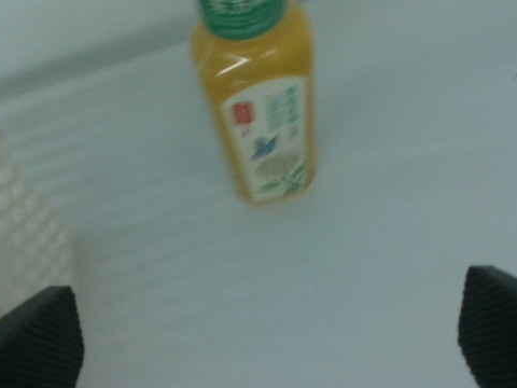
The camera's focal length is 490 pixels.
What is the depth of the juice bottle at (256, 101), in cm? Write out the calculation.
True size: about 5.5 cm
Edge pixels: (209, 102), (313, 100)
Apparent size = sqrt((313 - 209)^2 + (102 - 100)^2) = 104 px
Depth = focal length * true size / apparent size = 490 * 5.5 / 104 = 25.9 cm
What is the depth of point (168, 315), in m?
0.321
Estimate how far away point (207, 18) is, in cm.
21.8
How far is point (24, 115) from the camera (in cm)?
42.8
